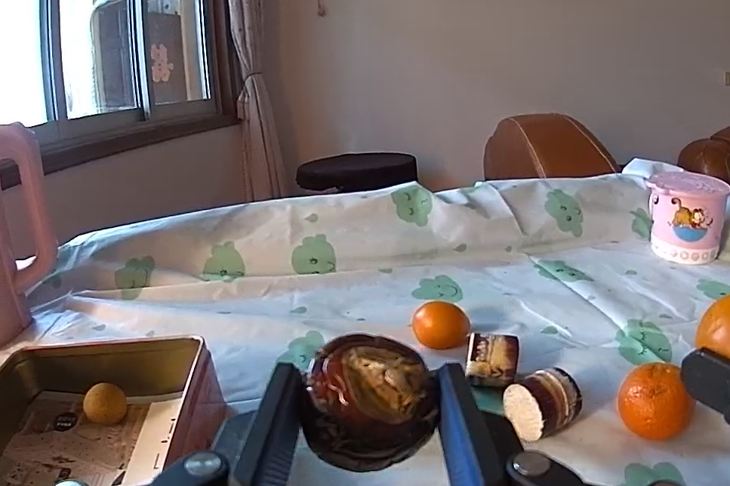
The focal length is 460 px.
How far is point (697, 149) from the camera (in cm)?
204.8
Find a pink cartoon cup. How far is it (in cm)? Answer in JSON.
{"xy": [687, 219], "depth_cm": 39.5}
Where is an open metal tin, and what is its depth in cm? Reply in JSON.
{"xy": [102, 349], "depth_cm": 25.4}
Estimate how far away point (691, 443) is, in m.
0.189
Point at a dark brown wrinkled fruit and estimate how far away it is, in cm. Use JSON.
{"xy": [370, 397], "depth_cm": 10.4}
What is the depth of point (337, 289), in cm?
41.9
